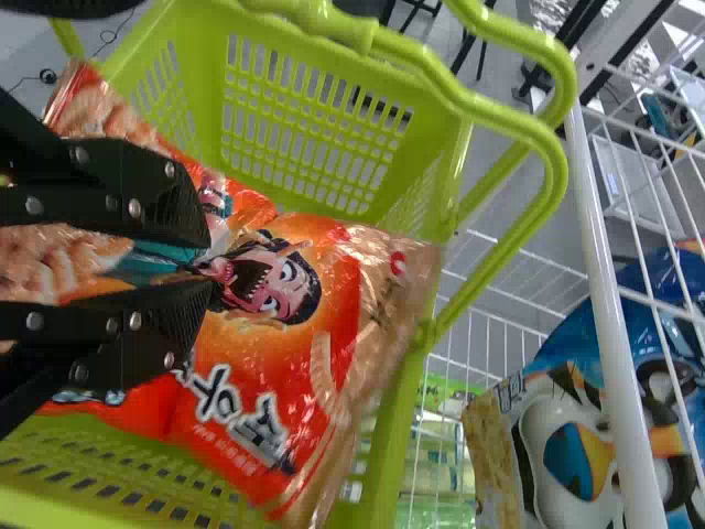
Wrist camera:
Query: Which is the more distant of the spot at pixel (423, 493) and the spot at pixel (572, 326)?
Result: The spot at pixel (423, 493)
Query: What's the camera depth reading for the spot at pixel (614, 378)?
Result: ~173 mm
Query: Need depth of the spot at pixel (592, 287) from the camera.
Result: ~206 mm
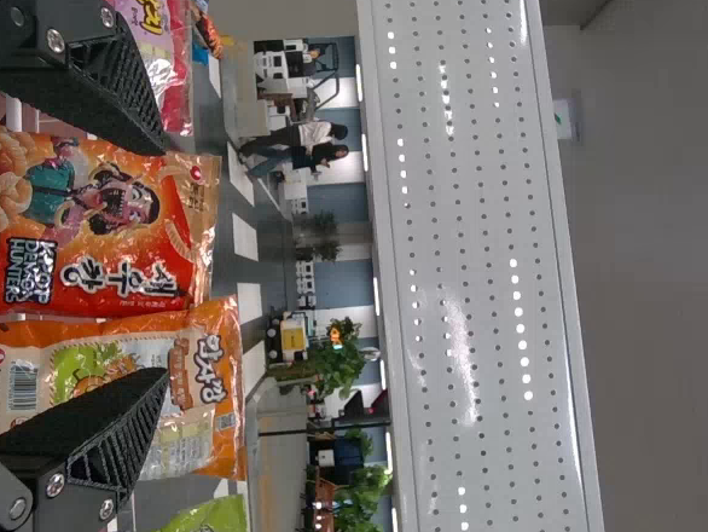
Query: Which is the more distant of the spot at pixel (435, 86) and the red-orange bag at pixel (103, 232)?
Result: The spot at pixel (435, 86)
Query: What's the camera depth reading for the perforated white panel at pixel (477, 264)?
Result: ~461 mm
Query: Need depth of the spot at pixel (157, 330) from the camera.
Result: ~393 mm
